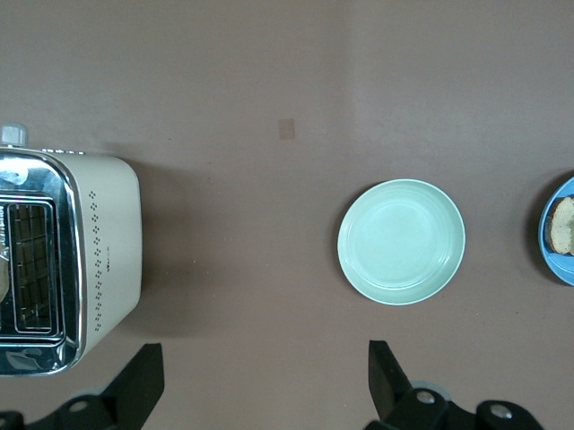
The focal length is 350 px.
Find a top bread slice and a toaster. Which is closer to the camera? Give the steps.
Top bread slice: at (559, 227), depth ~ 54.2 cm
Toaster: at (70, 210), depth ~ 35.4 cm
Comparison: 35.4 < 54.2
Answer: toaster
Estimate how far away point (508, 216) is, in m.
0.554
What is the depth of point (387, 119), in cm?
52.7
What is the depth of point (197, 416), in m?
0.591
